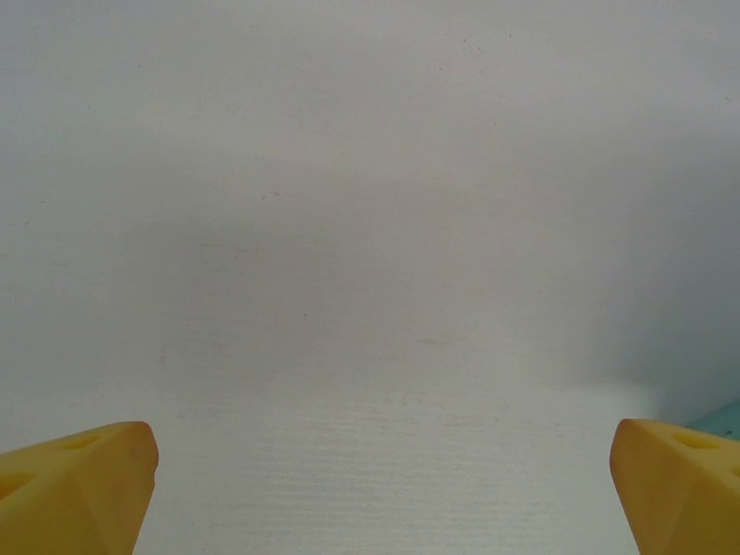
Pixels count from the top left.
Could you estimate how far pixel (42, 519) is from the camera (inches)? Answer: The depth is 2.5 in.
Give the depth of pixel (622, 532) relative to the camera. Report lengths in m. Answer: Approximately 0.216 m.
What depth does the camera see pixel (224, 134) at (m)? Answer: Roughly 0.212 m.
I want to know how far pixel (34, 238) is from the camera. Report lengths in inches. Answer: Depth: 7.0 in.
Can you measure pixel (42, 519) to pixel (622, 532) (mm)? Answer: Just about 244 mm.
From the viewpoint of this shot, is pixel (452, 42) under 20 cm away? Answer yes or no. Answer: no
